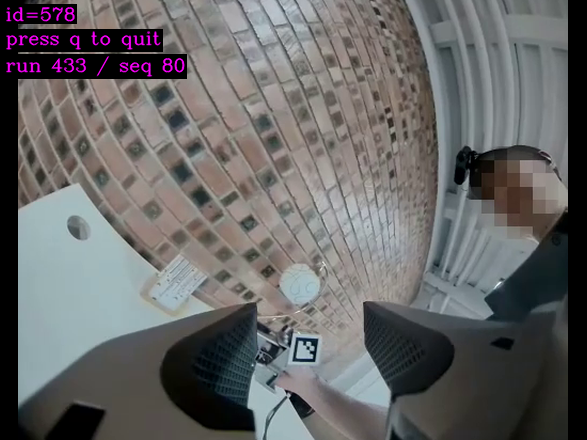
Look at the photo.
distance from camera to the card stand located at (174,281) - 319 millimeters
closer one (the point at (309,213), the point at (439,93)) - The point at (309,213)
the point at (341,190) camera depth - 587 millimeters
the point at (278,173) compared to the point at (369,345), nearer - The point at (369,345)
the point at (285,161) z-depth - 460 millimeters
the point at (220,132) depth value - 362 millimeters
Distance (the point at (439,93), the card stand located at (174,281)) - 1641 millimeters
